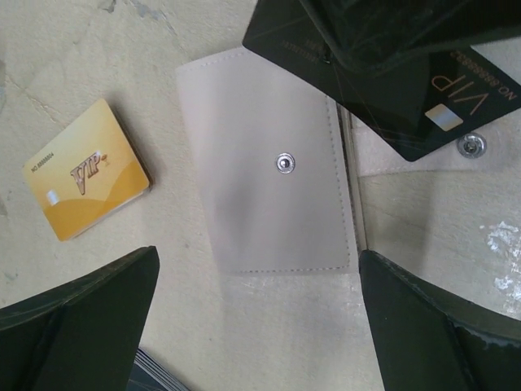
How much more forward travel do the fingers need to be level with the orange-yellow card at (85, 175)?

0.066 m ahead.

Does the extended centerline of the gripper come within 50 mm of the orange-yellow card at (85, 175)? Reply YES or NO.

NO.

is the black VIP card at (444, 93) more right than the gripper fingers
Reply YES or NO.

YES.

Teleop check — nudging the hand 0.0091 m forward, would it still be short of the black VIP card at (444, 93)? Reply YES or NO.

YES.

